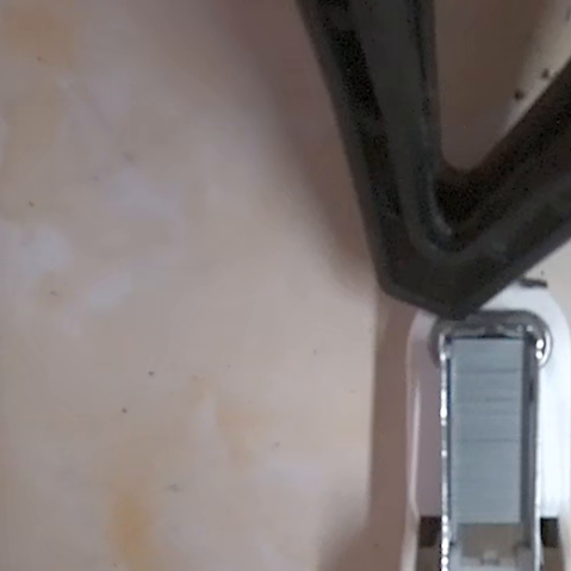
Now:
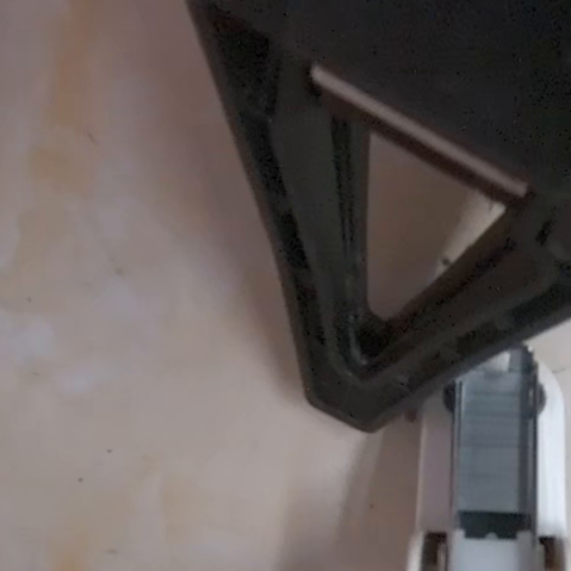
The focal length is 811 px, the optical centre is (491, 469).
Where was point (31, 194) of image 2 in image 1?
[11, 71]
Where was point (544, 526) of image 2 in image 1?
moved
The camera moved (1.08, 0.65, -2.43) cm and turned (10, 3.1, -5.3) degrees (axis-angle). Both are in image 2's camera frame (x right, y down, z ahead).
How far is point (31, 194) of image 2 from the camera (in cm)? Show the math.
Same point in image 1: (11, 71)
Lens distortion: small, but non-square pixels can throw off triangulation
Depth ≈ 16.4 cm
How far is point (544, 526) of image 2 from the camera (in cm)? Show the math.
Same point in image 1: it moved, so can't triangulate
Depth ≈ 13.3 cm
